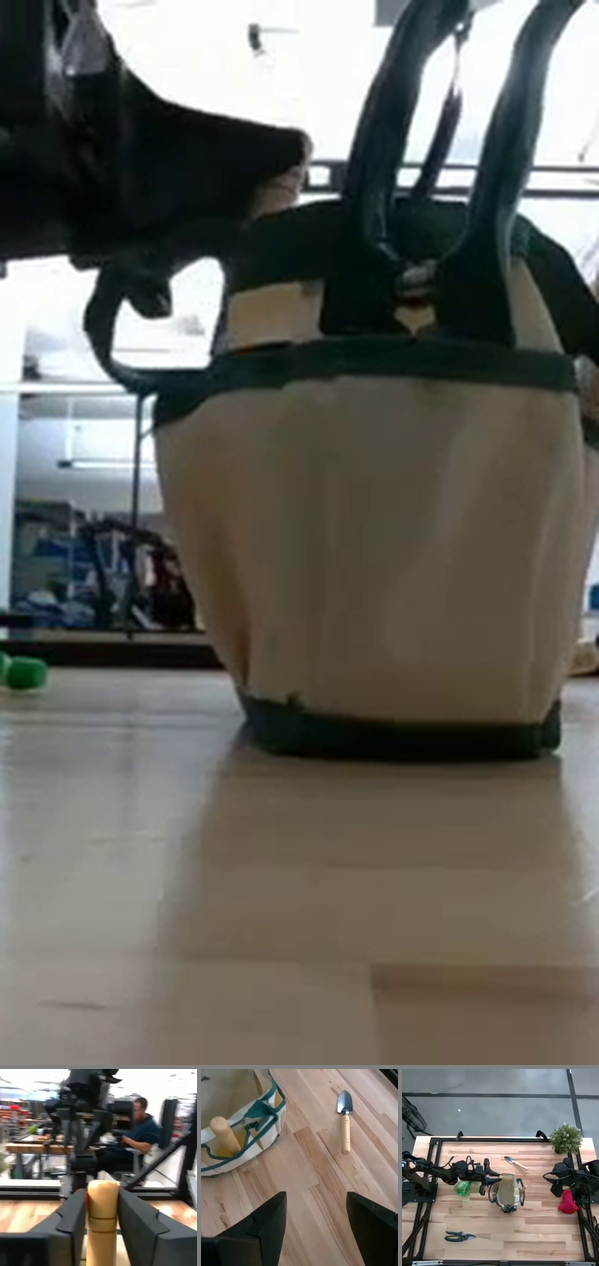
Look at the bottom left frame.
* **depth of the wooden handle @ <103, 1212>:** 3.8 inches
